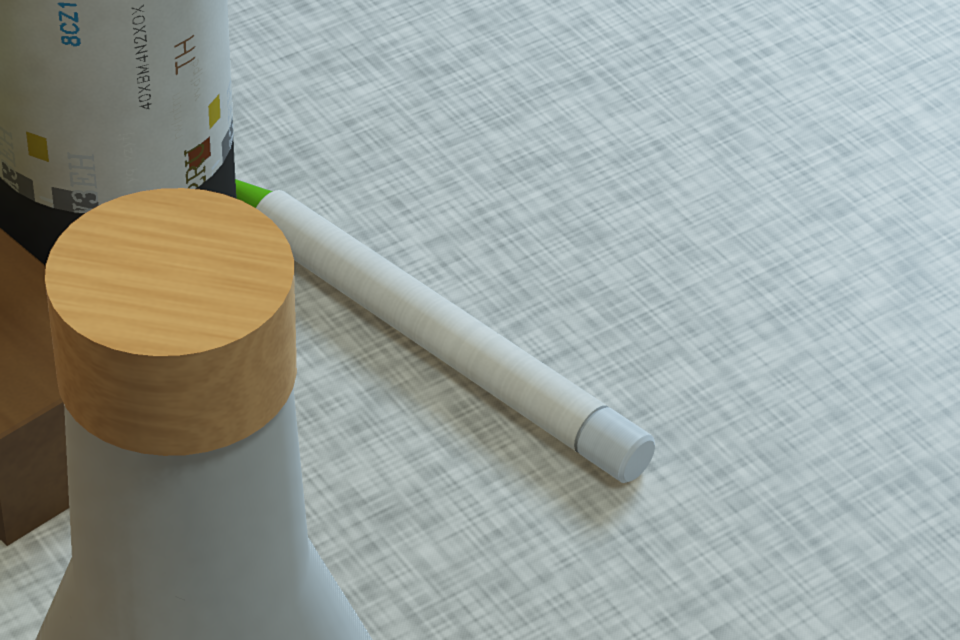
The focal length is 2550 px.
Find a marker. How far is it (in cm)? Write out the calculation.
Location: (457, 337)
Edges: (424, 348), (453, 305)
Size in the image = sqrt((453 - 424)**2 + (348 - 305)**2) = 52 px
Physical size ~ 1.3 cm
Distance = focal length * physical size / size in the image = 2550 * 1.3 / 52 = 63.8 cm
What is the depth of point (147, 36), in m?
0.57
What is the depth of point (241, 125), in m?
0.69
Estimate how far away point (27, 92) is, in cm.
58.1
